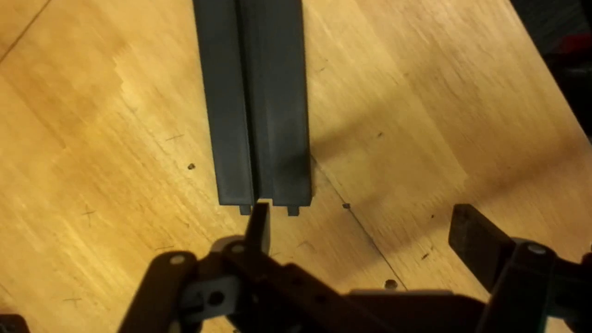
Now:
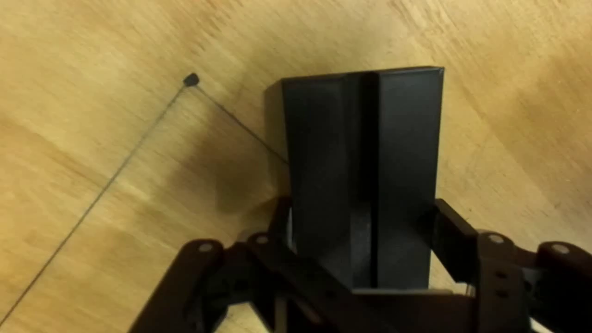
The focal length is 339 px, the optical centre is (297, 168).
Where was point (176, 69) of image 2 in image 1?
out of view
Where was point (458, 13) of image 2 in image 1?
out of view
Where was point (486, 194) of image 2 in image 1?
[340, 44]
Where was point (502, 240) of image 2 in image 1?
on the gripper
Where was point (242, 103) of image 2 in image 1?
out of view
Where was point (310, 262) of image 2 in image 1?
on the gripper
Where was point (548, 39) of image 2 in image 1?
out of view
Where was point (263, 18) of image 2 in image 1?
out of view
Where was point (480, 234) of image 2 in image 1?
on the gripper
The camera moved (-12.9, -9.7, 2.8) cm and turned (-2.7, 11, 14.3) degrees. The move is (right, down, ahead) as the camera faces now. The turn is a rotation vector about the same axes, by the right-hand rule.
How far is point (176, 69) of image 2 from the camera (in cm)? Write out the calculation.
Match in image 1: out of view, so can't triangulate
Depth by eye ≈ 13.5 cm
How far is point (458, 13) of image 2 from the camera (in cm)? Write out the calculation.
Match in image 1: out of view, so can't triangulate
Depth by eye ≈ 13.9 cm
